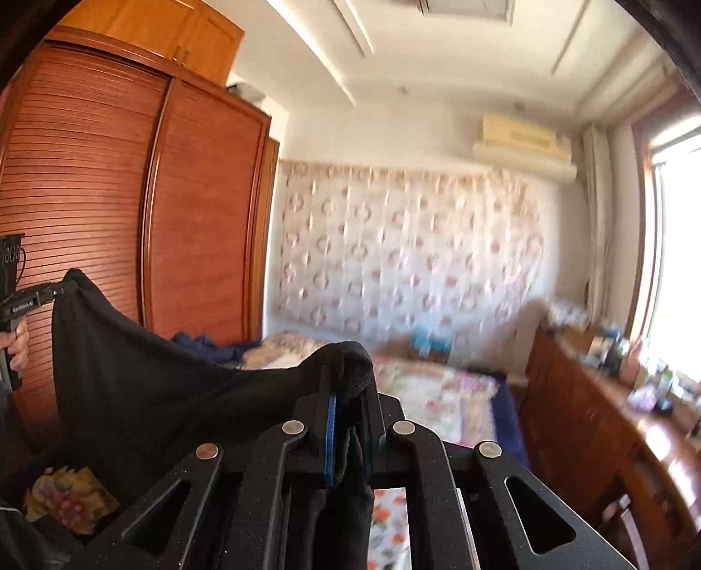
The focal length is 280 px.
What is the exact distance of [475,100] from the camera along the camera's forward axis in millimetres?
1857

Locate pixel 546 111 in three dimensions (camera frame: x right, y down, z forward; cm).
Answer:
(163.2, -149.0, 159.6)

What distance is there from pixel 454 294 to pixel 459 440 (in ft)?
4.635

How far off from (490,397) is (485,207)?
1.468 m

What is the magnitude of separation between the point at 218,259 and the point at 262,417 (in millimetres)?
1439

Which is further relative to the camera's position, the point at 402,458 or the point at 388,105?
the point at 388,105

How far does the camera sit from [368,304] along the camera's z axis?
242.3 centimetres

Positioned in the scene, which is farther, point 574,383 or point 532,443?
point 532,443

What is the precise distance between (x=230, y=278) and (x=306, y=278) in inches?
44.11

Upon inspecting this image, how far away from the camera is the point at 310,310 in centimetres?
260.5

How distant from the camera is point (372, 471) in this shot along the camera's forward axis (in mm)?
63

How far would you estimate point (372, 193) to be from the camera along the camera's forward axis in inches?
90.86

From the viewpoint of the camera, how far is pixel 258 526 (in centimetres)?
3.9

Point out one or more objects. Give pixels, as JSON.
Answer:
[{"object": "black knit garment", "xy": [136, 374]}]

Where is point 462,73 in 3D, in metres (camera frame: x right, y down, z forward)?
(0.838, -1.598, 1.550)

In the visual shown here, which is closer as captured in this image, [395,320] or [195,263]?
[195,263]

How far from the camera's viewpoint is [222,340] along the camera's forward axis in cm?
147.3

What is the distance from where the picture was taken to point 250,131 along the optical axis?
1395mm
